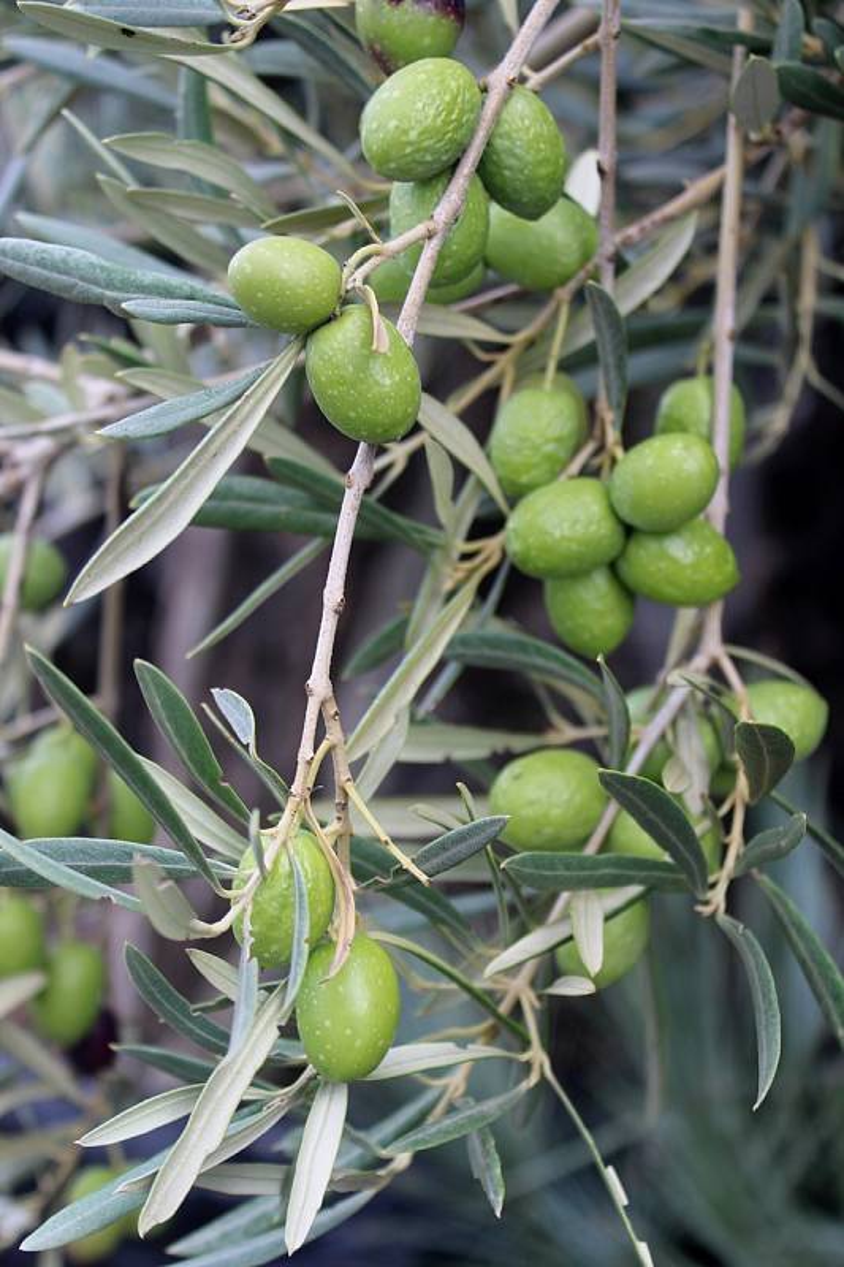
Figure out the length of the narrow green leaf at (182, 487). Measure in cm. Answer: 5
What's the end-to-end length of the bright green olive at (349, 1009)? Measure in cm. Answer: 2
